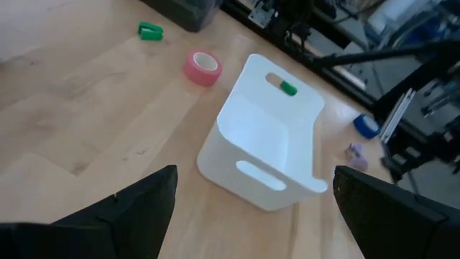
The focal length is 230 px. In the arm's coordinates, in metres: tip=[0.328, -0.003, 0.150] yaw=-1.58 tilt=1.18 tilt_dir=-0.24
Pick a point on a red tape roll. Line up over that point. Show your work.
Red tape roll: pixel (203, 67)
Going straight down, the gripper lands at: (160, 258)
Gap right in the image: about 0.003 m
Gap up in the image: about 0.286 m
Image right, in the arm's axes = (cos(yaw), sin(yaw)) = (cos(-1.58), sin(-1.58)) = (-0.009, -1.000)
Image up, in the arm's axes = (-sin(yaw), cos(yaw)) = (1.000, -0.009)
Move = gap right * image right + gap up * image up = 0.003 * (-0.009, -1.000) + 0.286 * (1.000, -0.009) = (0.286, -0.006) m
New position = tip + move = (0.328, -0.003) + (0.286, -0.006) = (0.614, -0.009) m
Distance to move = sqrt(0.286^2 + (-0.006)^2) = 0.286 m
Already lined up (within 0.02 m)? 0.286 >= 0.02, so no
